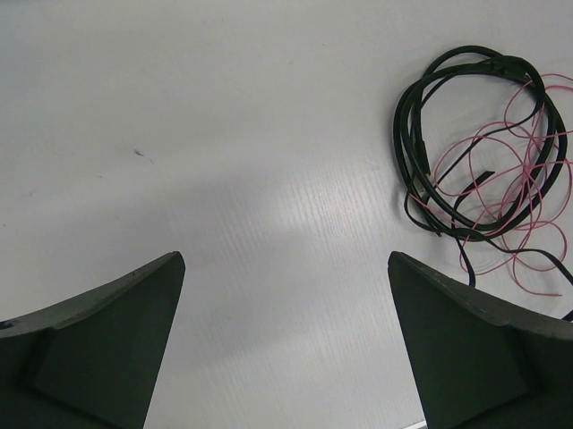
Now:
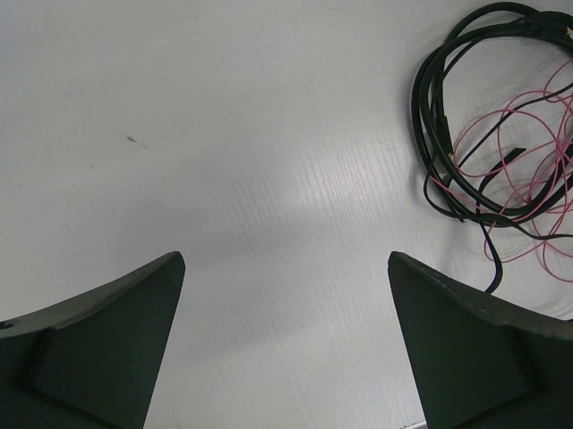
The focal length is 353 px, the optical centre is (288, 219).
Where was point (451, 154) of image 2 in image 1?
[429, 174]
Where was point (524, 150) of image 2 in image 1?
[493, 173]
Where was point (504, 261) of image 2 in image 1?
[478, 273]
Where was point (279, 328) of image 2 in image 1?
[270, 334]
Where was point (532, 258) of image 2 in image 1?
[503, 271]
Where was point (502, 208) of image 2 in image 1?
[474, 224]
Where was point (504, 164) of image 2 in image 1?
[476, 185]
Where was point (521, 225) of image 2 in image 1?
[492, 240]
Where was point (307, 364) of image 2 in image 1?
[296, 369]
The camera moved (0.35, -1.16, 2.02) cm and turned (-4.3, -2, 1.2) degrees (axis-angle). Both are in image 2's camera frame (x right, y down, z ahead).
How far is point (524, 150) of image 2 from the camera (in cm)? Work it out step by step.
Match in image 1: (493, 173)
Lens distortion: small
With the camera's turn undone = (493, 173) rotated by (4.3, 2, -1.2) degrees = (511, 140)
Shift in x = 511 - 524 = -13 px
Pixels from centre = 511 - 288 = 223 px
Depth = (focal length * move right - pixels from centre * move ahead) / shift = (353 * 0.35 - 223 * 2.02) / (-13) = (123.55 - 450.46) / (-13) = -326.91 / (-13) = 25.1 cm
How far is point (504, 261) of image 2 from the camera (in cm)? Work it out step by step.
Match in image 1: (478, 273)
Lens distortion: small
With the camera's turn undone = (478, 273) rotated by (4.3, 2, -1.2) degrees = (493, 243)
Shift in y = 243 - 261 = -18 px
Pixels from centre = 243 - 219 = 24 px
Depth = (focal length * move down - pixels from centre * move ahead) / shift = (353 * (-1.16) - 24 * 2.02) / (-18) = (-409.48 - 48.48) / (-18) = -457.96 / (-18) = 25.4 cm
